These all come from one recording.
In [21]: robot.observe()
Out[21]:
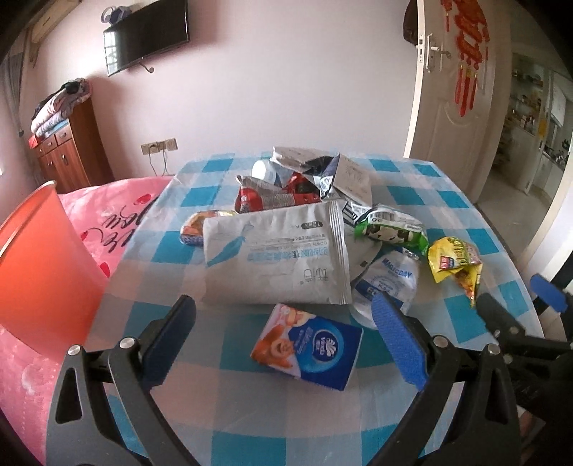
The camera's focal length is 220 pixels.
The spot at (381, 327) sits 9.6 cm from the camera.
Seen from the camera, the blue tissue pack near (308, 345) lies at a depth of 14.5 cm.
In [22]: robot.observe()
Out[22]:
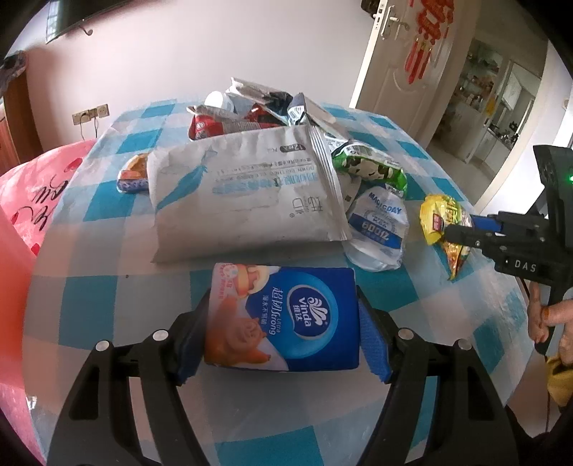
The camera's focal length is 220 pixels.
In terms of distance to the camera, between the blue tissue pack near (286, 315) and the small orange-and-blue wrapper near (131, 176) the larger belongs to the small orange-and-blue wrapper.
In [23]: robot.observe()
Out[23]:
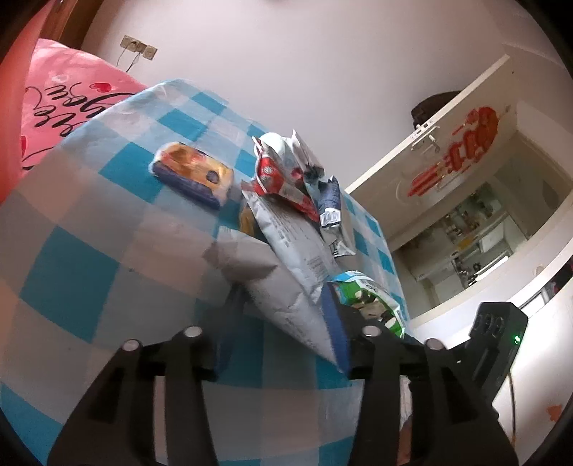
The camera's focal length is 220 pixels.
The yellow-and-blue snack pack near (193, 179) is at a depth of 17.6 cm.
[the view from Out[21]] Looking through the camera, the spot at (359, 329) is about 15.1 cm away.
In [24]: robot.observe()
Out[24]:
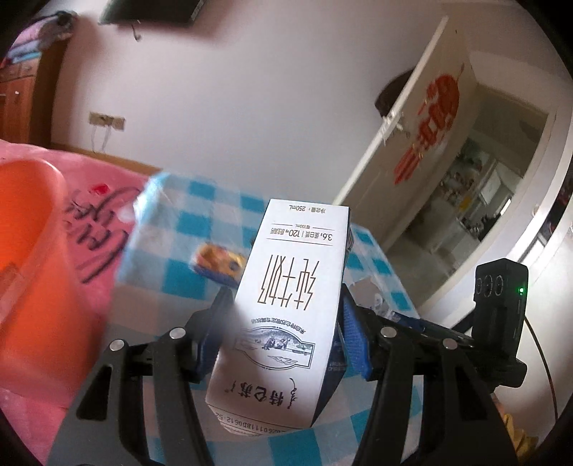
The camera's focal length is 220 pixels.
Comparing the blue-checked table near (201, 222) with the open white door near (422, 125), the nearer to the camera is the blue-checked table.
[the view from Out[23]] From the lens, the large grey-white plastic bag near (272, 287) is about 13.8 cm away.
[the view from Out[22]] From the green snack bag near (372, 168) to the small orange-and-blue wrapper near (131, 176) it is 23.4 cm.
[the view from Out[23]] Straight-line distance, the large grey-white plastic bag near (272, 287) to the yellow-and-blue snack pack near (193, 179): 11.4 cm.
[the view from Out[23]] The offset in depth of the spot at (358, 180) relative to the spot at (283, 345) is 97.2 cm.
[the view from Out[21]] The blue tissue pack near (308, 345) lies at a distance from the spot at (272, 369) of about 4.0 cm.
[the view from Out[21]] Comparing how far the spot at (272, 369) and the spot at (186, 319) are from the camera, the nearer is the spot at (186, 319).
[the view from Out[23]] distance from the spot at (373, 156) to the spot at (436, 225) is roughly 270.7 cm
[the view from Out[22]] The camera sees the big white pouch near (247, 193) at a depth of 13.7 cm.
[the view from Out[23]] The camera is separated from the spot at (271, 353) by 14.8 cm.
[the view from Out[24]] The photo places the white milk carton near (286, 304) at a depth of 10.4 cm.
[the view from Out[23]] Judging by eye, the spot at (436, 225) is 316.7 cm from the camera.
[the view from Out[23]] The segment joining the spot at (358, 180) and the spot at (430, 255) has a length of 301.4 cm.
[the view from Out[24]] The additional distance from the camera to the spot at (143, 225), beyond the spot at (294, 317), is 18.5 cm.
